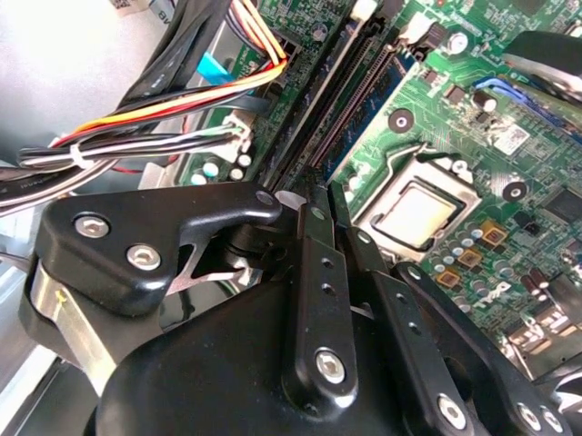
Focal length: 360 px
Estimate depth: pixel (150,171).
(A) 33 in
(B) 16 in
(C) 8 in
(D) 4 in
(C) 8 in
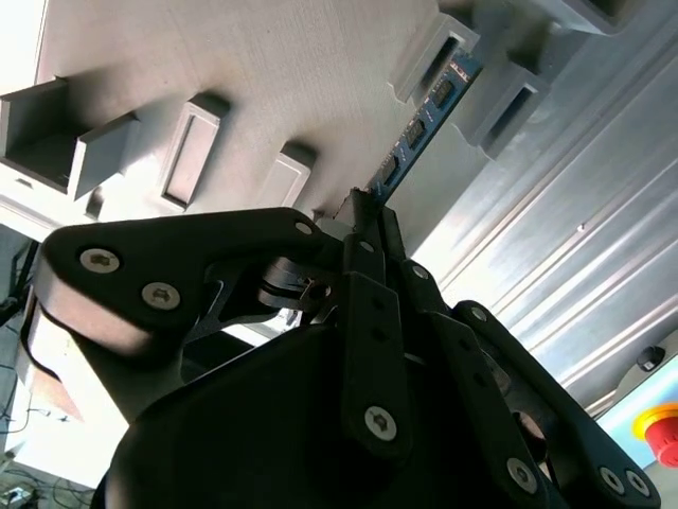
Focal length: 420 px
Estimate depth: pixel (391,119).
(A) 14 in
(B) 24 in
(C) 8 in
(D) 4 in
(C) 8 in
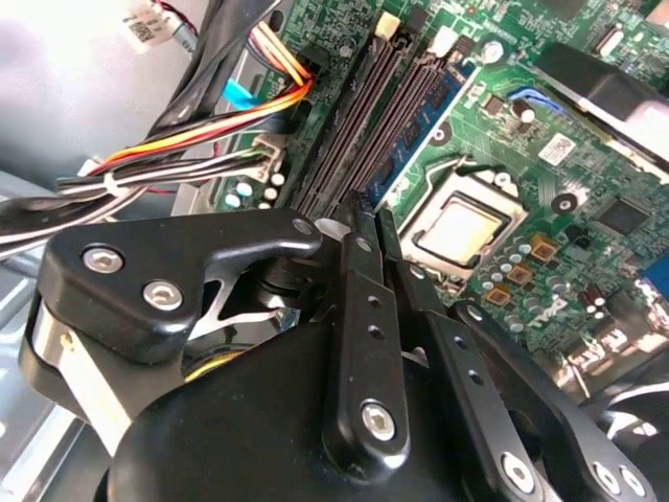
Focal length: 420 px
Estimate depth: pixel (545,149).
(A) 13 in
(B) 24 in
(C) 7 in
(C) 7 in
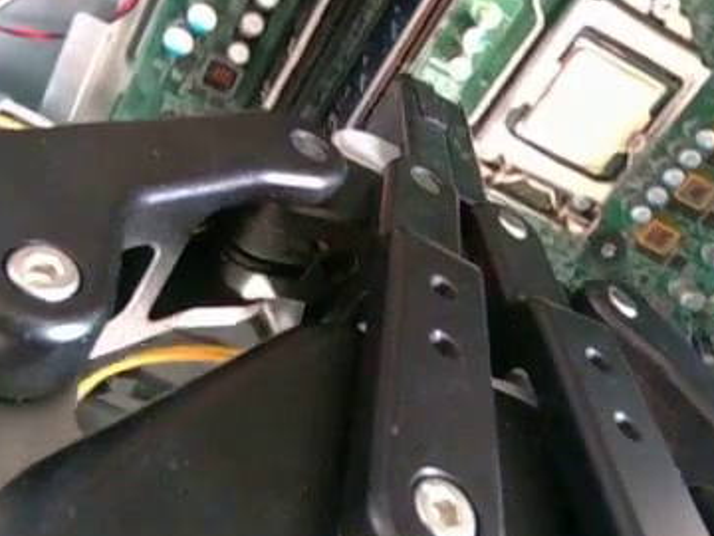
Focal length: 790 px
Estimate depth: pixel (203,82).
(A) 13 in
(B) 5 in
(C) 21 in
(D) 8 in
(D) 8 in
